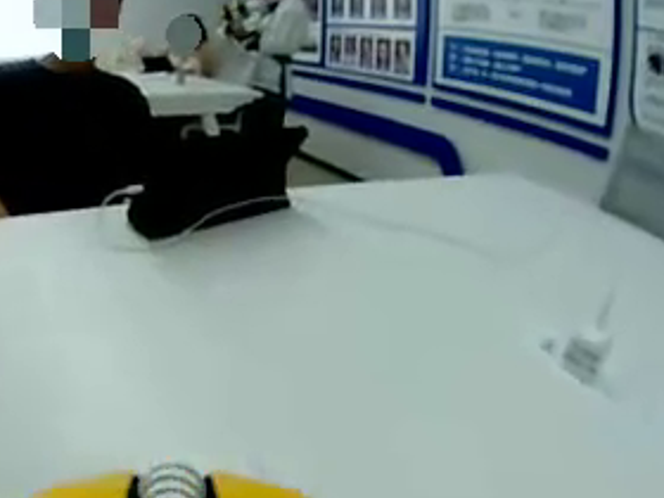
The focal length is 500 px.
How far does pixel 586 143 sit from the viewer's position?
2.050m

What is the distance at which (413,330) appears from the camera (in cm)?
44.4

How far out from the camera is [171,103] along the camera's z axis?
1921 mm

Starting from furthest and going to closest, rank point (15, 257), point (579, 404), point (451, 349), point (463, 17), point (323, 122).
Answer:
point (323, 122) → point (463, 17) → point (15, 257) → point (451, 349) → point (579, 404)

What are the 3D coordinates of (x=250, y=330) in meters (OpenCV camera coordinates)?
(-0.067, 0.068, 0.408)

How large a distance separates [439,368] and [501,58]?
237.2cm

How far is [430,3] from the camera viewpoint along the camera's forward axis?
2.662 m

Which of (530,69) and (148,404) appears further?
(530,69)

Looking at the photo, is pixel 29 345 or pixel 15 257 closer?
pixel 29 345

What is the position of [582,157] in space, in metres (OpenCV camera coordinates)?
(1.187, -0.393, 2.084)

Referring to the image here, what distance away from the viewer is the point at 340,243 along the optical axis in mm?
607

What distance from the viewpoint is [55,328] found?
0.362 metres

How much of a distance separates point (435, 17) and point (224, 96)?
1428mm

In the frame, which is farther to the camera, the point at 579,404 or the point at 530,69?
the point at 530,69

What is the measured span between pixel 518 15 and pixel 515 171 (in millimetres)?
777

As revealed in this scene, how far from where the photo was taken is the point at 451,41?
2608mm

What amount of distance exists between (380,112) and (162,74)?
4.759 ft

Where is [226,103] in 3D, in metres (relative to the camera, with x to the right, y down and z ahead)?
(-0.433, -0.628, 2.051)

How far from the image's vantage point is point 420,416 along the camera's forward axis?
0.339 metres

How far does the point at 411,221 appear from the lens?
71.3 cm

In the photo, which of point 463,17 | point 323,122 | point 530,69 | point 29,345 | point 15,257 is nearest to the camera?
point 29,345

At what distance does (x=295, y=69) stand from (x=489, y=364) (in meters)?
4.023

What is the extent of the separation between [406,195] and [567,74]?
172.5 cm
